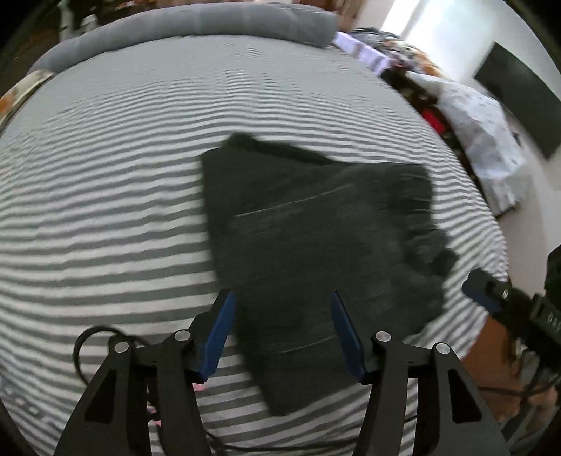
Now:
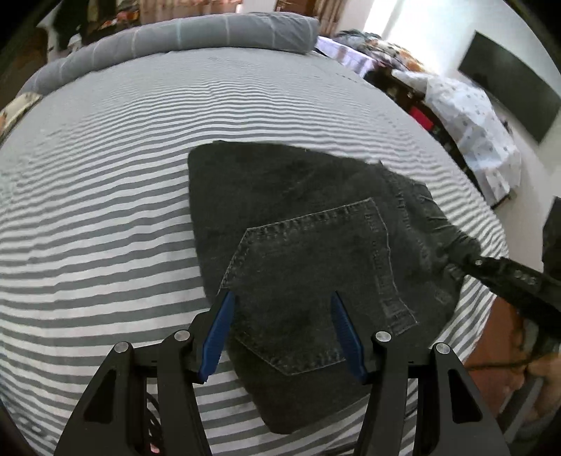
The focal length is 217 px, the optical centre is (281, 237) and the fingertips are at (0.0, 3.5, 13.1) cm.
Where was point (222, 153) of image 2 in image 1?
[240, 148]
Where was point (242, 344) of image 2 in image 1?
[245, 335]
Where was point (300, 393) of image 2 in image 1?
[299, 383]
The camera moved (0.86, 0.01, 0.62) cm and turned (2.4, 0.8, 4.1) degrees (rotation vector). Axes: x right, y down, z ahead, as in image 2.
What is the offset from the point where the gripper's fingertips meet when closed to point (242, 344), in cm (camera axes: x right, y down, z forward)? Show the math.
Same point in image 1: (245, 335)
Lens distortion: too large to triangulate
Estimated depth ≈ 12.9 cm
Right of the camera ≈ -2.5 cm
Down from the camera ≈ 7.1 cm
Offset = (right, down, depth) - fingertips = (-2.5, 7.1, 12.9) - (0.0, 3.5, 13.1) = (-2.5, 3.6, -0.2) cm
Is that point where the fingertips would close? no
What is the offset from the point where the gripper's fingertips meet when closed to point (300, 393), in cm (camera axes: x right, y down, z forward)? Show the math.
Same point in image 1: (299, 383)
Lens distortion: too large to triangulate
Estimated depth ≈ 11.5 cm
Right of the camera ≈ 1.3 cm
Down from the camera ≈ 10.3 cm
Offset = (right, down, depth) - fingertips = (1.3, 10.3, 11.5) - (0.0, 3.5, 13.1) = (1.3, 6.8, -1.6) cm
Is that point where the fingertips would close? no
